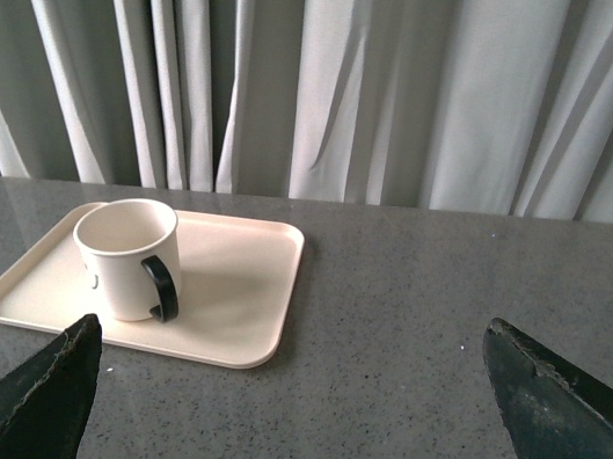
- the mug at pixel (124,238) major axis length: 12 centimeters
